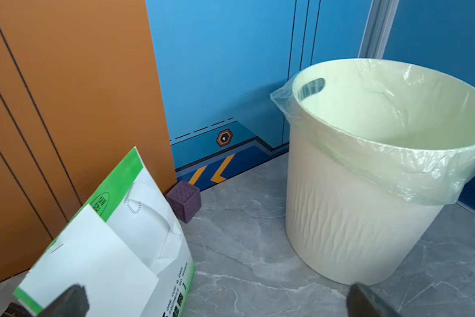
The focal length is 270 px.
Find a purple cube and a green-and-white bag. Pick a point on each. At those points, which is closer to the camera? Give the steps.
Purple cube: at (182, 197), depth ≈ 59.3 cm
Green-and-white bag: at (120, 251), depth ≈ 30.8 cm
Comparison: 30.8 < 59.3
Closer to the camera: green-and-white bag
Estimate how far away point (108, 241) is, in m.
0.30
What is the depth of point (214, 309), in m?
0.47
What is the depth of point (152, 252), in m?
0.36
